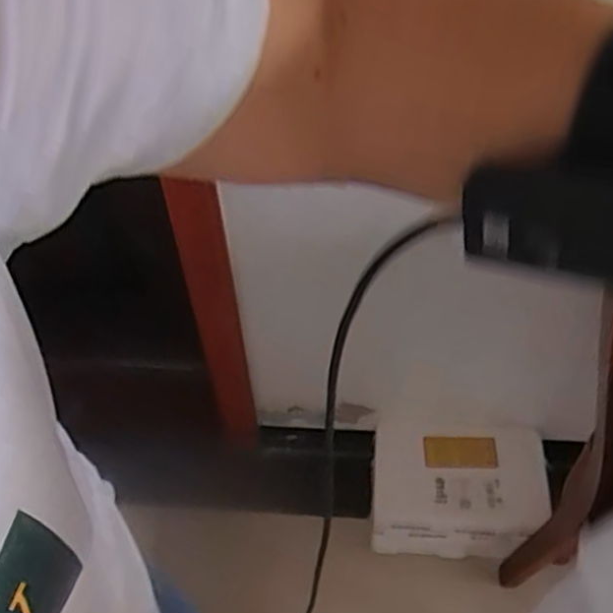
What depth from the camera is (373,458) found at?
1.38 meters

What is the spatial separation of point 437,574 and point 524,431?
1.055ft

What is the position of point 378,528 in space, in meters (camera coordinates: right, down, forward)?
(0.133, 0.410, 1.264)

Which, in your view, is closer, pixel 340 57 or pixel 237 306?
pixel 340 57

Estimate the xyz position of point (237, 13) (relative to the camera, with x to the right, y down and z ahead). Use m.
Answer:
(-0.022, -0.093, 0.248)

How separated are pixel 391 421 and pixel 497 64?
1163mm

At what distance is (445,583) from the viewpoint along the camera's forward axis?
4.075ft

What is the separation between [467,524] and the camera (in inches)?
47.61

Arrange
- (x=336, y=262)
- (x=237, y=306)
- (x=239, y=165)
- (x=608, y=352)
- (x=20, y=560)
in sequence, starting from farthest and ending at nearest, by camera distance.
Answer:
1. (x=237, y=306)
2. (x=336, y=262)
3. (x=608, y=352)
4. (x=239, y=165)
5. (x=20, y=560)

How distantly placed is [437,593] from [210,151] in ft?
3.54

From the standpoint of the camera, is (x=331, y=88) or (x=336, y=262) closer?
(x=331, y=88)

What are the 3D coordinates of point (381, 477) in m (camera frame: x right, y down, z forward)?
(0.145, 0.331, 1.334)

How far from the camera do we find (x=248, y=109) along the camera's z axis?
11.61 inches

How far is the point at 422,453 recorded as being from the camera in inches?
52.68

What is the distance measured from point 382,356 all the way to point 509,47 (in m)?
1.05

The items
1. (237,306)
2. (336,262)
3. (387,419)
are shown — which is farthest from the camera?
(387,419)

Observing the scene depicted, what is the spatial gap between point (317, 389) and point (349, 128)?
1.07 m

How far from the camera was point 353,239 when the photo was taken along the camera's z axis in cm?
98.3

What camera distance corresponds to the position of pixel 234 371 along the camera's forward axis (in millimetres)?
1369

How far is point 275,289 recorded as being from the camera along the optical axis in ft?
3.76

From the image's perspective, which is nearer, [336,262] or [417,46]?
[417,46]

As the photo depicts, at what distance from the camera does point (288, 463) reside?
149.5 centimetres

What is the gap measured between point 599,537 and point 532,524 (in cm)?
109.0
